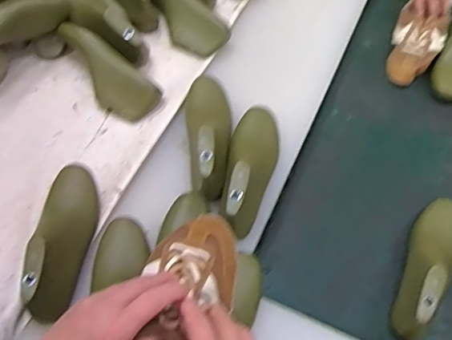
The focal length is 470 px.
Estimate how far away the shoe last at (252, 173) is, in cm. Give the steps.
Endpoints: (261, 107), (239, 239)
Physical size ~ 21.5 cm
Apparent size = sqrt((261 - 239)**2 + (239 - 107)**2) = 134 px
Depth = focal length * physical size / apparent size = 470 * 21.5 / 134 = 75.4 cm
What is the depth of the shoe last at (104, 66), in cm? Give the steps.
Endpoints: (57, 28), (150, 111)
Physical size ~ 23.2 cm
Apparent size = sqrt((150 - 57)**2 + (111 - 28)**2) = 125 px
Depth = focal length * physical size / apparent size = 470 * 23.2 / 125 = 87.2 cm
